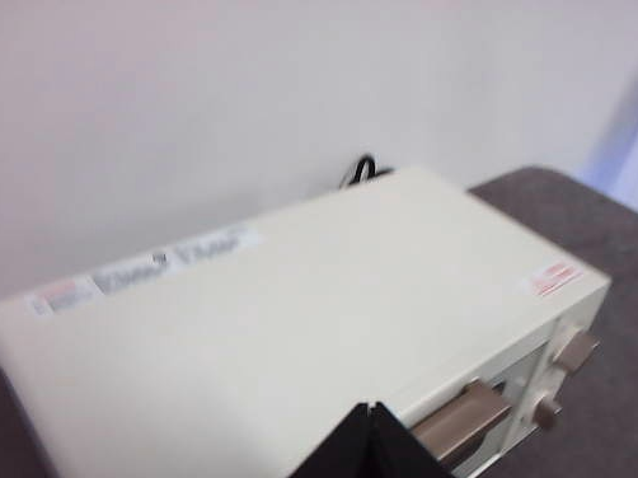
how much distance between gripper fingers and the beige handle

21.1 cm.

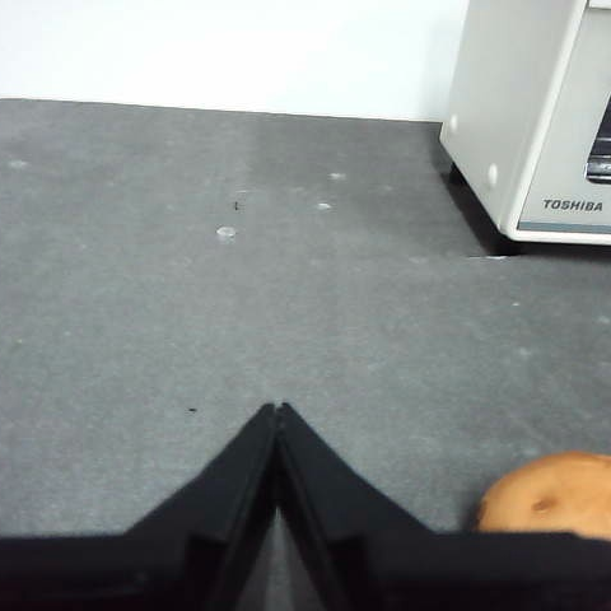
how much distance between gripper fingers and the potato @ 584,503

13.1 cm.

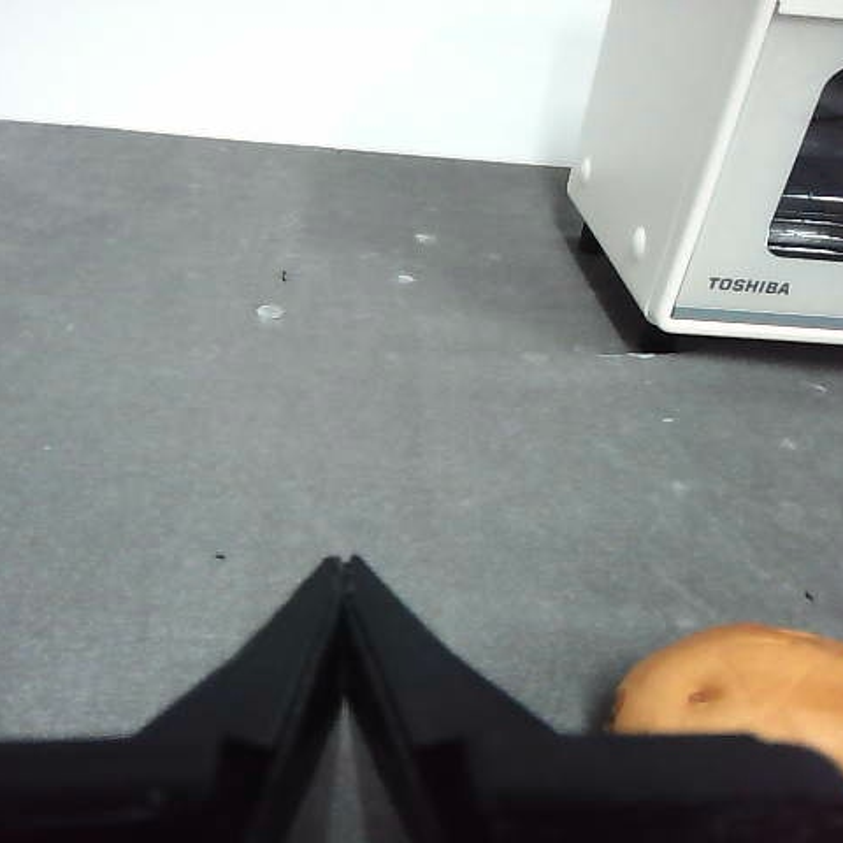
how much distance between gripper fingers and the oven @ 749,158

33.7 cm.

